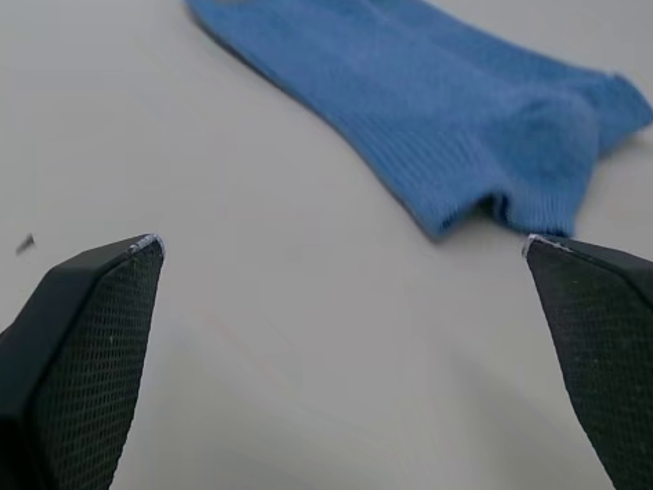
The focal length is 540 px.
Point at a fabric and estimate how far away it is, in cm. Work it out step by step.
Position in the image: (461, 118)
Endpoints: (202, 24), (589, 182)
Apparent size = sqrt((589 - 202)^2 + (182 - 24)^2) = 418 px
True size: about 18.7 cm
Distance from the camera = focal length * true size / apparent size = 540 * 18.7 / 418 = 24.2 cm
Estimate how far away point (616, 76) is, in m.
0.226
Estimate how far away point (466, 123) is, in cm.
21.5
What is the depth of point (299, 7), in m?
0.286
